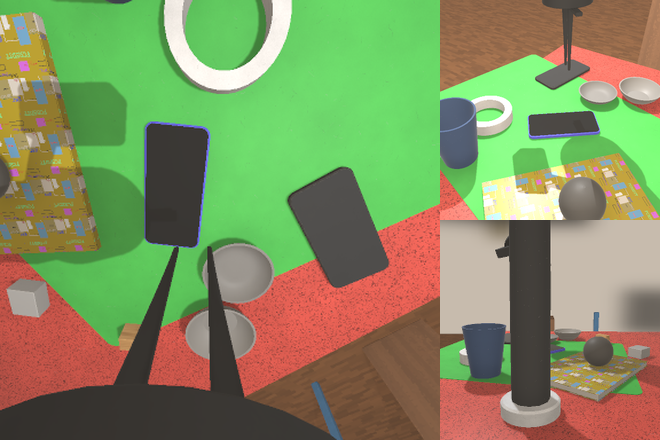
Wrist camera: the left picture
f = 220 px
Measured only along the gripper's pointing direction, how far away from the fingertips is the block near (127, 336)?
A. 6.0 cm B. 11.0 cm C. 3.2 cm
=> B
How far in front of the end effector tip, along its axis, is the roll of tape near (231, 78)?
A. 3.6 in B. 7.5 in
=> A
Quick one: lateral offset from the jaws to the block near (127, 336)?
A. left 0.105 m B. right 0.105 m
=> A
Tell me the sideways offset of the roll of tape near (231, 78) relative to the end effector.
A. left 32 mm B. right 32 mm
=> B
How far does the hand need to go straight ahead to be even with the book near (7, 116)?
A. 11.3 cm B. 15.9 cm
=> A
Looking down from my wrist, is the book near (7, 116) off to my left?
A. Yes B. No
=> A
